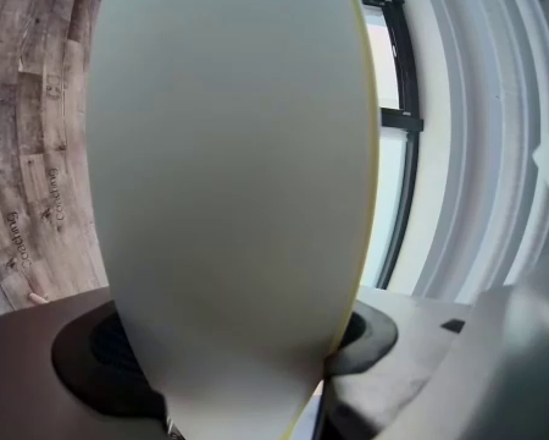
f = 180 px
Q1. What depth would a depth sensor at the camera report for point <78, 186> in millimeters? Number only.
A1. 453

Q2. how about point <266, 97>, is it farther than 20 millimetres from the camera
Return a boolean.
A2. true

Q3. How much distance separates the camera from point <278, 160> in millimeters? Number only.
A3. 48

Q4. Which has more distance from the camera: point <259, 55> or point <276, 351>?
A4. point <276, 351>

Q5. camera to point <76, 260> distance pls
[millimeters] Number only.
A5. 464

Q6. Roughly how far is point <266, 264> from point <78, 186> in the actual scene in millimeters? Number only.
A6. 851

